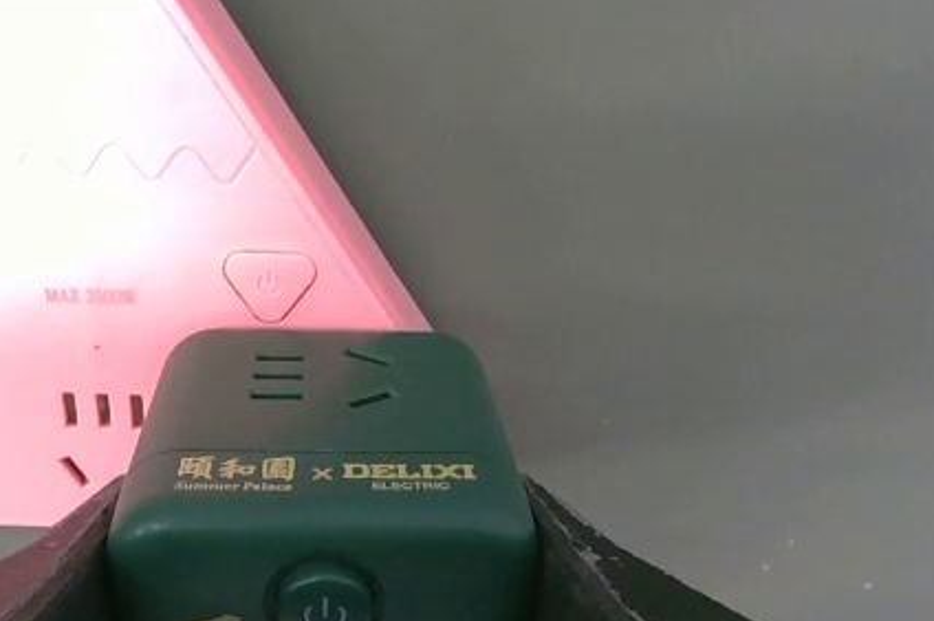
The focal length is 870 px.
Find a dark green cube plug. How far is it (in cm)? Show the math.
Position in the image: (322, 534)
Edge pixels: (111, 564), (534, 564)
Size in pixels = 534 - 111 = 423 px
Physical size ~ 5.4 cm
Depth = focal length * physical size / size in pixels = 870 * 5.4 / 423 = 11.1 cm
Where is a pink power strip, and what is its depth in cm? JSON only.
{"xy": [89, 188], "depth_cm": 13.9}
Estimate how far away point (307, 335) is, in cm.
14.3
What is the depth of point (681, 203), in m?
0.185
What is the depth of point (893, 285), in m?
0.192
